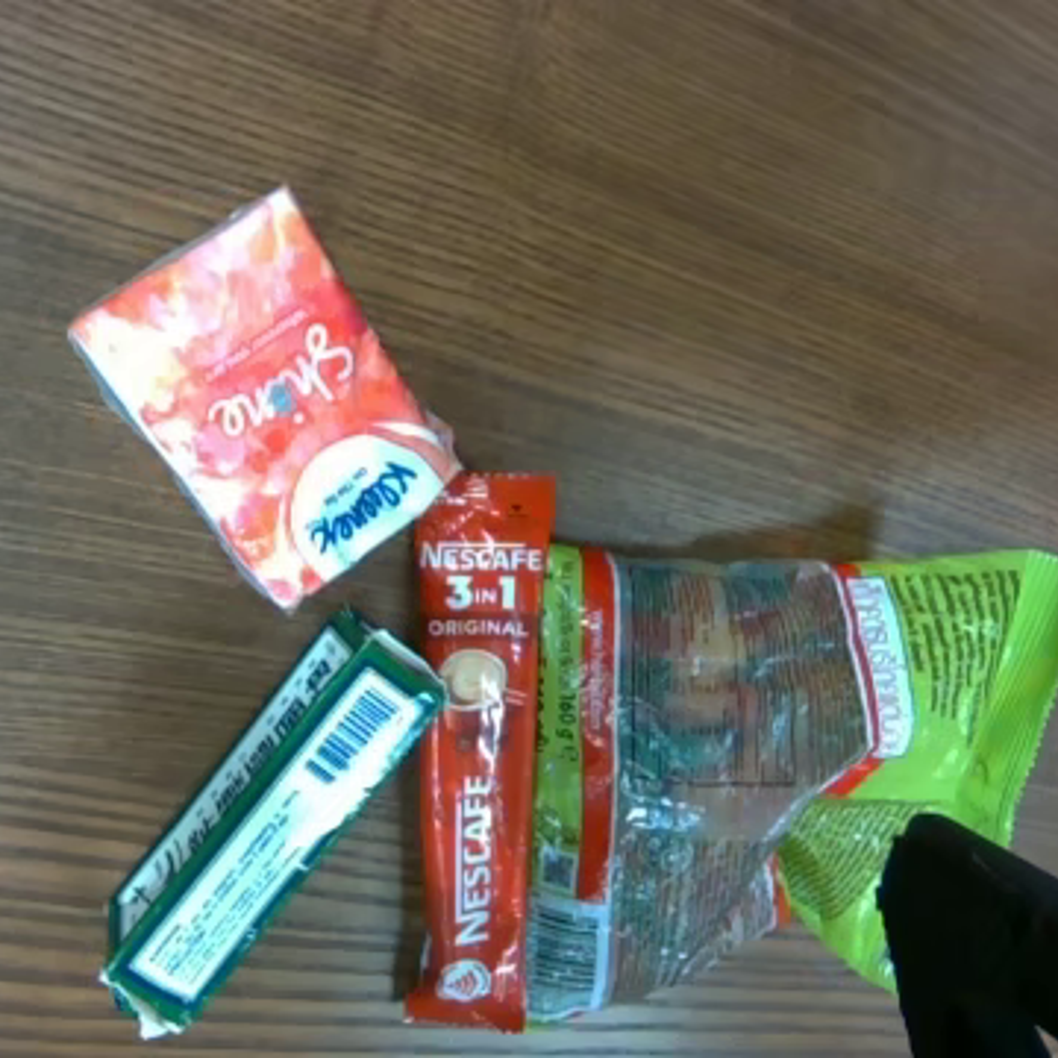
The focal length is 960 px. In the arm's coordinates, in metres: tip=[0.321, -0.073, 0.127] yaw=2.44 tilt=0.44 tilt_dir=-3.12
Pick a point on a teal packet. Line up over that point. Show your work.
Teal packet: pixel (351, 706)
Spot straight below the gripper: (219, 575)
Error right in the image ≈ 0.023 m
Error up in the image ≈ -0.025 m
Image right, in the arm's axes = (cos(yaw), sin(yaw)) = (cos(2.44), sin(2.44)) = (-0.764, 0.645)
Image up, in the arm's axes = (-sin(yaw), cos(yaw)) = (-0.645, -0.764)
Move = error right × image right + error up × image up = 0.023 × (-0.764, 0.645) + (-0.025) × (-0.645, -0.764) = (-0.001, 0.034) m
Goal = tip + move = (0.321, -0.073) + (-0.001, 0.034) = (0.320, -0.039) m
Length of the move = √((-0.001)² + 0.034²) = 0.034 m
Lined up before moving (within 0.02 m)? 0.034 ≥ 0.02, so no
